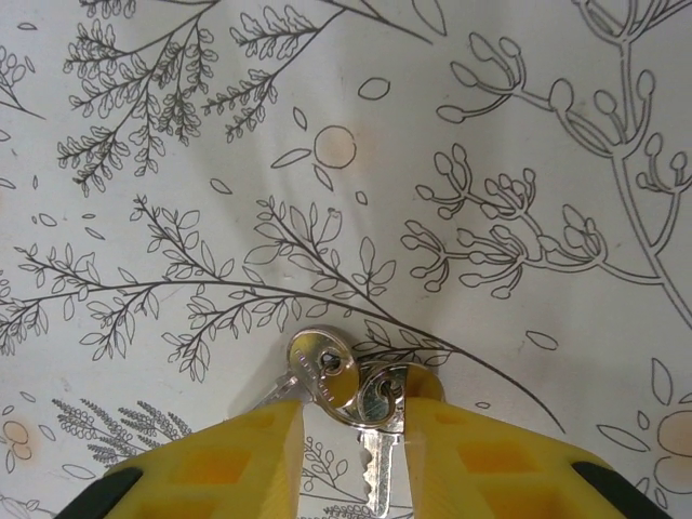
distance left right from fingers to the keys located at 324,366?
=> Left 0.3 in.
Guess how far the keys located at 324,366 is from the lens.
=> 3.9 in.
